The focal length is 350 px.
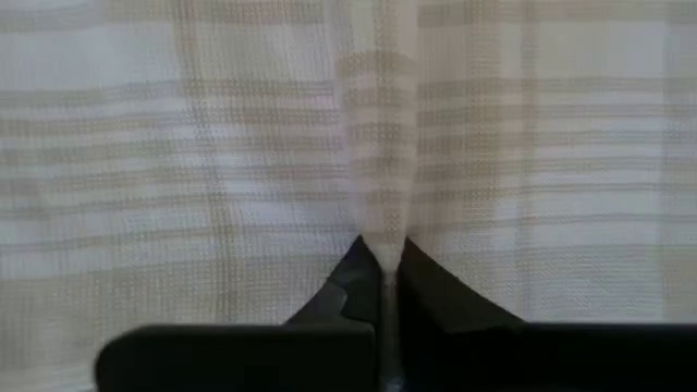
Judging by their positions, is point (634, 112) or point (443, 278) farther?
point (634, 112)

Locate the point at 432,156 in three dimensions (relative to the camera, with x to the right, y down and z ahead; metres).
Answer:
(0.025, -0.012, 0.105)

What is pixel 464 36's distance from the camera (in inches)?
3.94

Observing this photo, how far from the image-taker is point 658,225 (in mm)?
107

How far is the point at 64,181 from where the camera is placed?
0.326 ft

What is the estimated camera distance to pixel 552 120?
0.347 feet

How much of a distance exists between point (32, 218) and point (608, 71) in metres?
0.172

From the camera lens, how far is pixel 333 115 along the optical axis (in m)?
0.101

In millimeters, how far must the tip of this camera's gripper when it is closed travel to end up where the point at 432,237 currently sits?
16

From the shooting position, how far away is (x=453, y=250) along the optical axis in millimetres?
107

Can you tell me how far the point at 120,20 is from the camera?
94 mm

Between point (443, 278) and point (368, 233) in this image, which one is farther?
point (368, 233)

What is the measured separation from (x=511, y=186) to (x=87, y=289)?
0.130 m

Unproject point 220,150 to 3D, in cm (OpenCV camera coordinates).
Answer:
(-3.6, -1.3, 10.0)

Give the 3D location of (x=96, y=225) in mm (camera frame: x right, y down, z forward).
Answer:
(-73, 8, 102)

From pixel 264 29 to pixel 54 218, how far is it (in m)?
0.080

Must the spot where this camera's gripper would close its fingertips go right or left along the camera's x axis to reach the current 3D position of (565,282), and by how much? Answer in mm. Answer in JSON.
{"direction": "right", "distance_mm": 56}

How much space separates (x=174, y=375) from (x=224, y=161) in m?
0.074

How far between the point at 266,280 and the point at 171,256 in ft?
0.092

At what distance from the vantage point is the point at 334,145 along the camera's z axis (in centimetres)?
10.2

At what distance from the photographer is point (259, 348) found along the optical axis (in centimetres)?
3.4

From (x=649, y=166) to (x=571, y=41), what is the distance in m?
0.045

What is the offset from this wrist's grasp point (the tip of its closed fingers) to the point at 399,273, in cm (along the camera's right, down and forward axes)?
(0.2, 0.0, -2.5)
